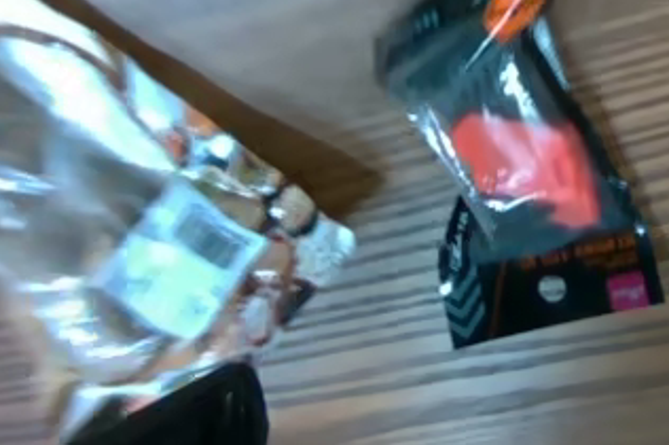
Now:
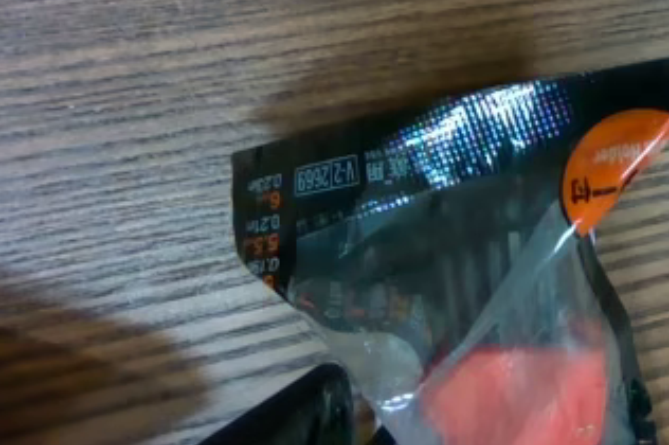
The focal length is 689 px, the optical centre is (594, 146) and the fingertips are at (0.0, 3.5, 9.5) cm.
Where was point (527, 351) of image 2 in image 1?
[502, 118]
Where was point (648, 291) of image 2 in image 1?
[620, 117]
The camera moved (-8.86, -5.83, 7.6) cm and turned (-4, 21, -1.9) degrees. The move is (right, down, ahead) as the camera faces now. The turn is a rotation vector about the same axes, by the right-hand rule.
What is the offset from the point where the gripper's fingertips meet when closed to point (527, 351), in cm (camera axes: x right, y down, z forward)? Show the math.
In image 1: (502, 118)
Lens distortion: small
Without the rotation = (502, 118) rotated by (4, -21, 1.9) degrees = (219, 54)
Parallax in x = 219 − 527 = -308 px
Pixels from centre = 219 − 594 = -375 px
Depth = (focal length × move right − pixels from centre × move ahead) ÷ parallax = (689 × (-8.86) − (-375) × 7.6) ÷ (-308) = (-6104.54 − (-2850)) ÷ (-308) = -3254.54 ÷ (-308) = 10.6 cm
Right of the camera = (x − centre x) × depth ÷ focal length = (527 − 594) × 10.6 ÷ 689 = -1.0 cm
Down from the camera = (y − centre y) × depth ÷ focal length = (351 − 146) × 10.6 ÷ 689 = 3.2 cm
Offset = (right, down, depth) − fingertips = (-1.0, 3.2, 10.6) − (0.0, 3.5, 9.5) = (-1.0, -0.3, 1.1) cm
Between the fingers? maybe
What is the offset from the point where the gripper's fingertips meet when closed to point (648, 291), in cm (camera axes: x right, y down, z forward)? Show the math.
In image 1: (620, 117)
Lens distortion: small
Without the rotation = (620, 117) rotated by (4, -21, 1.9) degrees = (360, 62)
Parallax in x = 360 − 648 = -288 px
Pixels from centre = 360 − 594 = -234 px
Depth = (focal length × move right − pixels from centre × move ahead) ÷ parallax = (689 × (-8.86) − (-234) × 7.6) ÷ (-288) = (-6104.54 − (-1778.4)) ÷ (-288) = -4326.14 ÷ (-288) = 15.0 cm
Right of the camera = (x − centre x) × depth ÷ focal length = (648 − 594) × 15.0 ÷ 689 = 1.2 cm
Down from the camera = (y − centre y) × depth ÷ focal length = (291 − 146) × 15.0 ÷ 689 = 3.2 cm
Offset = (right, down, depth) − fingertips = (1.2, 3.2, 15.0) − (0.0, 3.5, 9.5) = (1.2, -0.3, 5.5) cm
Between the fingers? no
